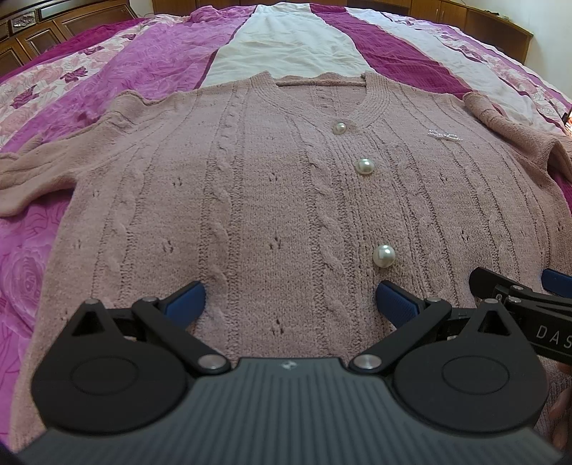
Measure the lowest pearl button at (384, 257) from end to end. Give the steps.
Real span ≈ 1.4 cm
Edges: (384, 244), (384, 268)
Apparent span = 268 - 244 = 24 px
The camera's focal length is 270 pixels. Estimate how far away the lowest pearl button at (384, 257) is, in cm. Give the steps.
Depth = focal length * real span / apparent span = 270 * 1.4 / 24 = 15.8 cm
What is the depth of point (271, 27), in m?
0.62
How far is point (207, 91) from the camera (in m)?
0.31
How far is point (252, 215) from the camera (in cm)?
16.3
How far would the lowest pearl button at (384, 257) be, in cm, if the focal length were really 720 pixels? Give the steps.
Depth = focal length * real span / apparent span = 720 * 1.4 / 24 = 42.0 cm
